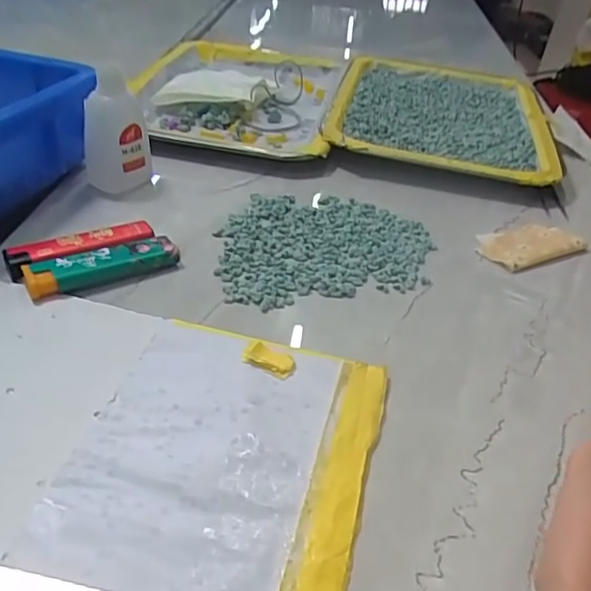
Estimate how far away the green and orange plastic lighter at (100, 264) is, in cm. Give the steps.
Endpoints: (24, 284), (179, 251)
Actual size ≈ 8.5 cm
Size in the image = √((179 - 24)² + (284 - 251)²) = 158 px
Focal length ≈ 580 px
Distance = focal length · actual size / size in the image = 580 · 8.5 / 158 = 31.2 cm
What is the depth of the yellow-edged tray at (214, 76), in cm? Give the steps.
Endpoints: (128, 83), (324, 114)
Actual size ≈ 18.6 cm
Size in the image = √((324 - 128)² + (114 - 83)²) = 198 px
Distance = focal length · actual size / size in the image = 580 · 18.6 / 198 = 54.5 cm
